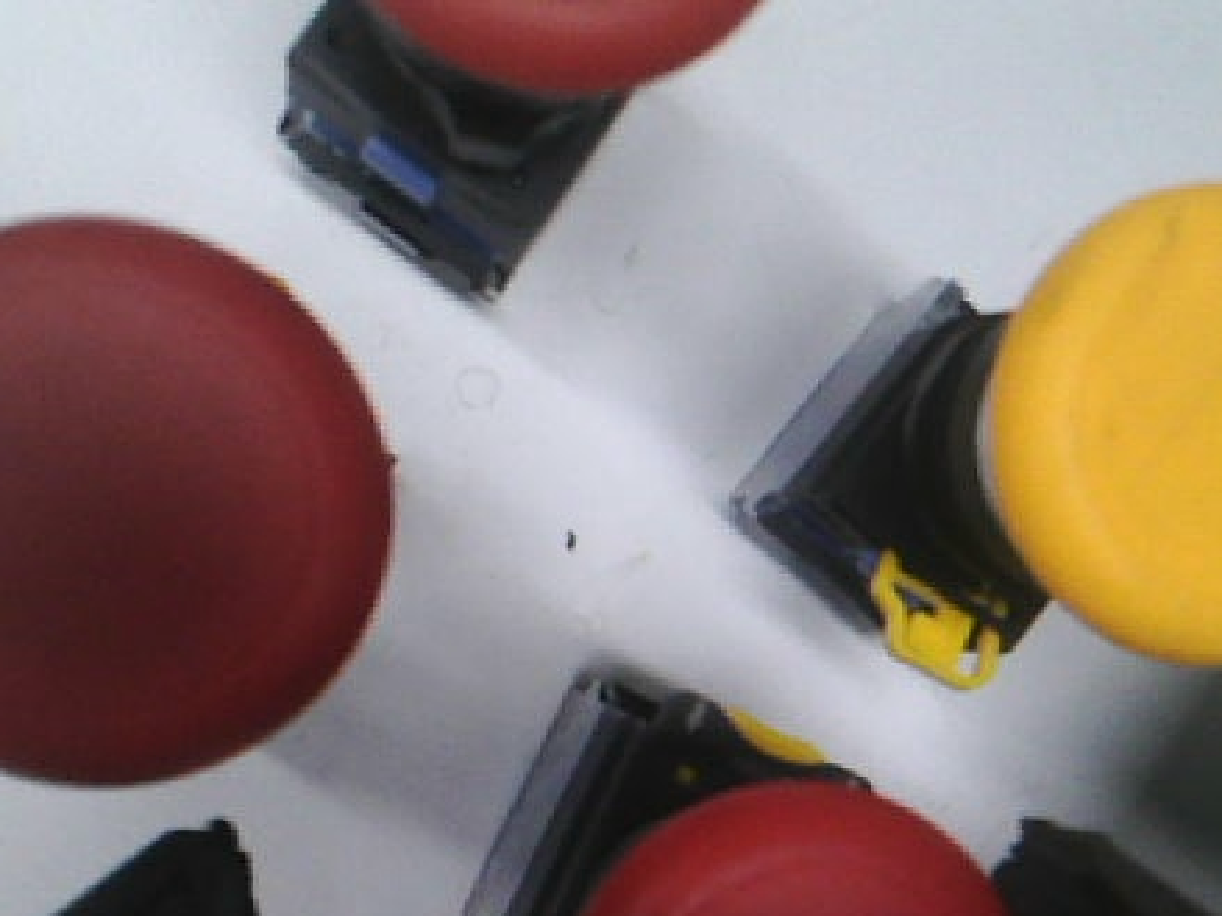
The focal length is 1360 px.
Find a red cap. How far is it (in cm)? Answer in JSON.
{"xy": [96, 502], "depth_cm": 9.1}
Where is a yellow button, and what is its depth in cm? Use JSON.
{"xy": [1215, 391], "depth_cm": 10.7}
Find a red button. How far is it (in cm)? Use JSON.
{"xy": [577, 48], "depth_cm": 9.7}
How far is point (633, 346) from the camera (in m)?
0.17
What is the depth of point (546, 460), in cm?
17.2
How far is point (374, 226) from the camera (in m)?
0.17
